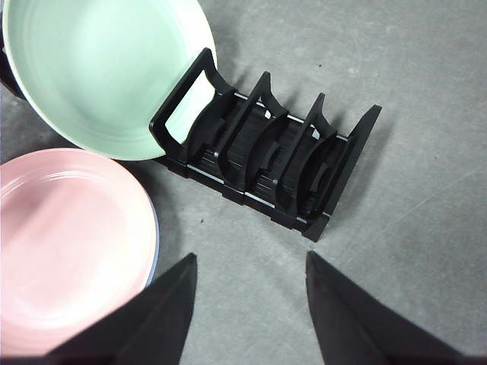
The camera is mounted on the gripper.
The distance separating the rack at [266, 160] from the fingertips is twenty-four centimetres.
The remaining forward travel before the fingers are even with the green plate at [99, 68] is twenty-four centimetres.
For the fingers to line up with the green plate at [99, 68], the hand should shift fourteen centimetres left.
